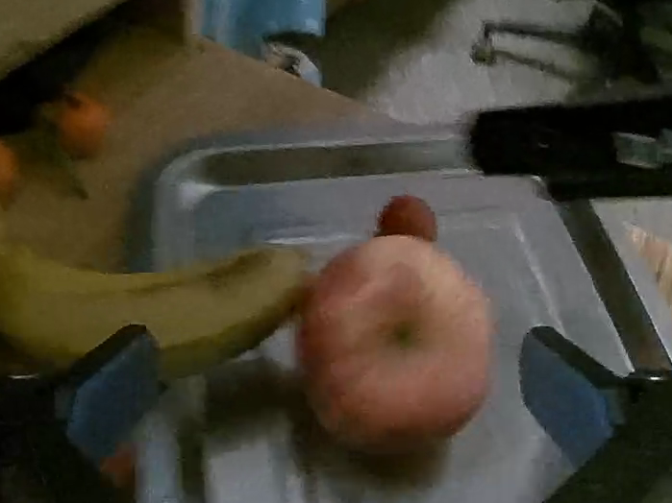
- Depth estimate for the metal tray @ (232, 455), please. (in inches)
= 8.8
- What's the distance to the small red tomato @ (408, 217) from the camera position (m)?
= 0.271
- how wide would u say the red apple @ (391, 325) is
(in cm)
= 5.7
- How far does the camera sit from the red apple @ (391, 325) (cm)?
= 20.0
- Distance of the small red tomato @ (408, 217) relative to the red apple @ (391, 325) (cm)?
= 7.7
